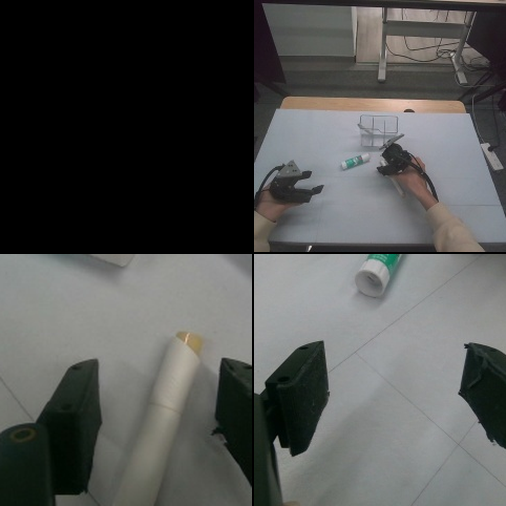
The slim stick near 165,422 — depth (cm)?
Answer: 9.9cm.
What's the distance to the spot at 227,415 from the camera position (cm)?
Answer: About 8.7cm from the camera.
Length of the straight line joining the slim stick near 165,422 and the spot at 51,373 (cm)?
Answer: roughly 4.7cm
